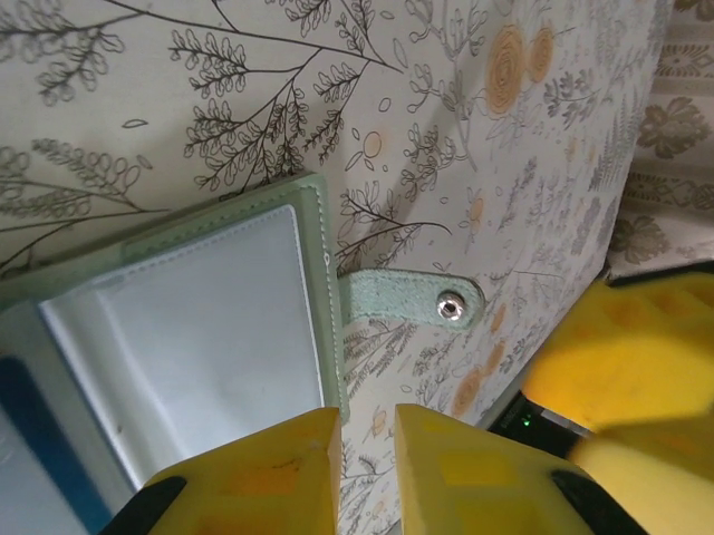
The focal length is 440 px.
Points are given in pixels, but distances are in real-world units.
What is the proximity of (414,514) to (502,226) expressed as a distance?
21.5cm

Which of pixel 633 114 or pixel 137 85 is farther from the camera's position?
pixel 633 114

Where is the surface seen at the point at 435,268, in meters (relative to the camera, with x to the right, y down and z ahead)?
(0.036, 0.000, 0.208)

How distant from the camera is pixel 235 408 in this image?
0.13 m

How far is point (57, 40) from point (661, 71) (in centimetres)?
58.8

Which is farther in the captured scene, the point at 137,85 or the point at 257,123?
the point at 257,123

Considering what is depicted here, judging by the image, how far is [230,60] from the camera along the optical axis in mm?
101

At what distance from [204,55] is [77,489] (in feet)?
0.32

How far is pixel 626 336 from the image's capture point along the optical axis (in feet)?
0.34

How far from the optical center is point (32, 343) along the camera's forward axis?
80mm

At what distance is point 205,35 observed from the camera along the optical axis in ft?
0.31

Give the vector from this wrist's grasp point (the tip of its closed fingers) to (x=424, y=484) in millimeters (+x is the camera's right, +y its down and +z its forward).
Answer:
(7, -4, -32)

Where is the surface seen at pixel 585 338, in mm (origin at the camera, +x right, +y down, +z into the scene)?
(54, 17, 104)

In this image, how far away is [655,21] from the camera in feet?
1.24

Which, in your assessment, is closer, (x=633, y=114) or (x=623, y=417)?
(x=623, y=417)

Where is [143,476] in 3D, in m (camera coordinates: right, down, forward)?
(-0.055, 0.052, 0.108)

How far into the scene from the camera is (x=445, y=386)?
265 millimetres

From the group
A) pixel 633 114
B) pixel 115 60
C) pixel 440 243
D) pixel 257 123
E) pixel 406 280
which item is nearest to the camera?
pixel 115 60

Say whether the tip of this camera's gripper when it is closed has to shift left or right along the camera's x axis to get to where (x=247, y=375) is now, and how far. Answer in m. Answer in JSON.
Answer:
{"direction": "left", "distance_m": 0.035}

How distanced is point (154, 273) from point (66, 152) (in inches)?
1.13

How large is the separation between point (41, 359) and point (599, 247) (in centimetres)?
53.3

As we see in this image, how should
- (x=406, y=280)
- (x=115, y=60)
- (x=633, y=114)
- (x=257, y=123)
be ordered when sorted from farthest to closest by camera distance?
(x=633, y=114) > (x=406, y=280) > (x=257, y=123) > (x=115, y=60)

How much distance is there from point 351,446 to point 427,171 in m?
0.13

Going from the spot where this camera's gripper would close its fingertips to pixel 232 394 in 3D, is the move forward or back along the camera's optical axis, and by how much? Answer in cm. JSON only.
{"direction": "forward", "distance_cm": 3.0}

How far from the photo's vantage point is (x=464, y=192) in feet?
0.68

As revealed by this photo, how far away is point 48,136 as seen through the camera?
3.11 inches

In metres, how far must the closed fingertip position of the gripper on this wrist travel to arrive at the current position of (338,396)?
0.08
